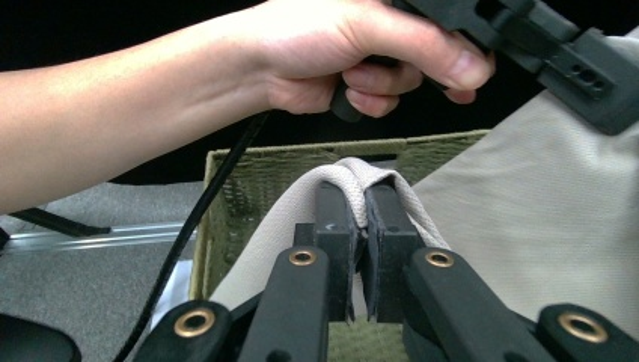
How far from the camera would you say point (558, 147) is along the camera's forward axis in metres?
0.141

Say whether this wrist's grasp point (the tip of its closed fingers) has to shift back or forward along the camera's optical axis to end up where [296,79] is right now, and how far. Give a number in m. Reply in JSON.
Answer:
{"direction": "forward", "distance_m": 0.073}

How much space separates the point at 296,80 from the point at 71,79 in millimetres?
138

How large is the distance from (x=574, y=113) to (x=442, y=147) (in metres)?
0.291

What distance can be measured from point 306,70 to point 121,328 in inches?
43.52

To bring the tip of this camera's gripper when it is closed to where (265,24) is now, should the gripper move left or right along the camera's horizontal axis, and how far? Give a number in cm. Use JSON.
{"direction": "left", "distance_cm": 3.6}

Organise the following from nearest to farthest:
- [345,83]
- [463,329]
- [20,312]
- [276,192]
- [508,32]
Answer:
[463,329], [508,32], [345,83], [276,192], [20,312]

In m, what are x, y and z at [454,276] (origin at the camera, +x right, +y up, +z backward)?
(0.026, -0.019, -0.063)

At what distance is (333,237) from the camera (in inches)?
3.00

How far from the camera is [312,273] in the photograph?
6.4 centimetres

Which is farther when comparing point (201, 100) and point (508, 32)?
point (201, 100)

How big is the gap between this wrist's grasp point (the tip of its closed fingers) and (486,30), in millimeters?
79

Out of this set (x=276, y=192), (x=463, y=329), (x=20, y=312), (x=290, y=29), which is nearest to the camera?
(x=463, y=329)

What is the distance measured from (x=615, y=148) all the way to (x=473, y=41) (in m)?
0.071

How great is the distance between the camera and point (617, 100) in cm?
12.4

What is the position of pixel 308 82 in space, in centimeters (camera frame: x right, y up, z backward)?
(-0.6, 5.6, -18.8)

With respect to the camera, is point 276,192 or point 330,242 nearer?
point 330,242

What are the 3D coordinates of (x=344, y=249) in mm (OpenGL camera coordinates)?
(6, -16, -77)

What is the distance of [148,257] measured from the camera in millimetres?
1139

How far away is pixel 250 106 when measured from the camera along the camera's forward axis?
202mm

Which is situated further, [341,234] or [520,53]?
[520,53]

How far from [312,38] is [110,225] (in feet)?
4.433

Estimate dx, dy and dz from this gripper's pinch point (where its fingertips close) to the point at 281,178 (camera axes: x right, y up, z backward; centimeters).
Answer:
(-5.7, 0.9, -30.4)

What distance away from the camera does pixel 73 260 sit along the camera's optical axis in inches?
44.21

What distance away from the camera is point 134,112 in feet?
0.653

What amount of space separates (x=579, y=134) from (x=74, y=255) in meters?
1.416

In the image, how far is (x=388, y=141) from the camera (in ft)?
1.335
